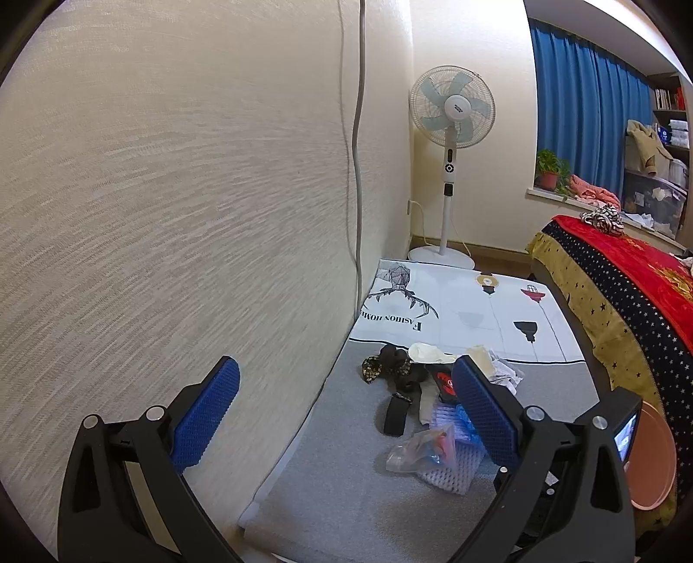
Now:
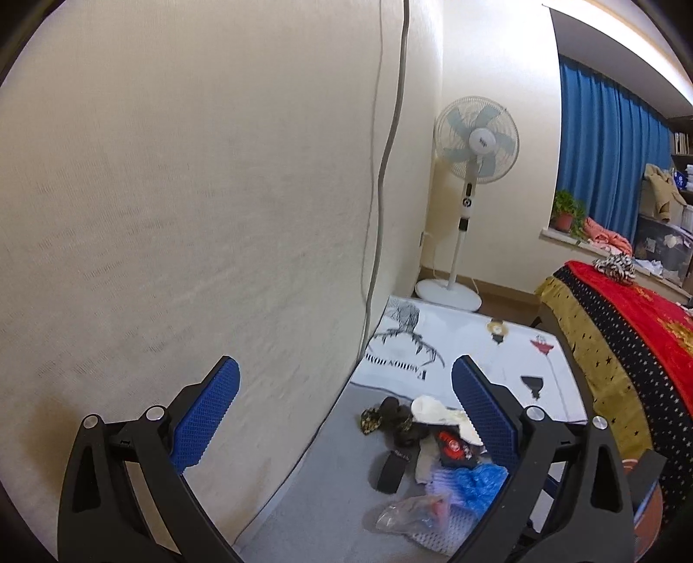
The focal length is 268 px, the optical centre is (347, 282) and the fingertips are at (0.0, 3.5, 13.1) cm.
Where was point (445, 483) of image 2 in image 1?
[447, 420]
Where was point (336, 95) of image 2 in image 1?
[303, 73]
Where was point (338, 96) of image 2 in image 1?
[305, 74]
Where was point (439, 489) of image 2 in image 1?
[442, 424]
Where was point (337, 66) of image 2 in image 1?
[302, 49]
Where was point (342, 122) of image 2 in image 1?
[312, 96]
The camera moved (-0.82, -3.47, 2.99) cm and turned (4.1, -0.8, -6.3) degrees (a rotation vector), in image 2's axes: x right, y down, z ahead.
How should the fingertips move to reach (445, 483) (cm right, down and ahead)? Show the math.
In image 1: (447, 420)
Lens distortion: too large to triangulate
Estimated depth ~ 21.9 cm
Right of the camera ~ 10.9 cm
Down from the camera ~ 22.3 cm
Offset = (right, down, depth) - fingertips = (10.9, 22.3, 21.9) - (0.0, 3.5, 13.1) = (10.9, 18.8, 8.8) cm
Between the fingers? no
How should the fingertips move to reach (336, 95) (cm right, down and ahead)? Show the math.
In image 1: (303, 73)
Lens distortion: too large to triangulate
Estimated depth ~ 17.9 cm
Right of the camera ~ -0.9 cm
Down from the camera ~ -15.3 cm
Offset = (right, down, depth) - fingertips = (-0.9, -15.3, 17.9) - (0.0, 3.5, 13.1) = (-0.9, -18.8, 4.8) cm
Between the fingers? no
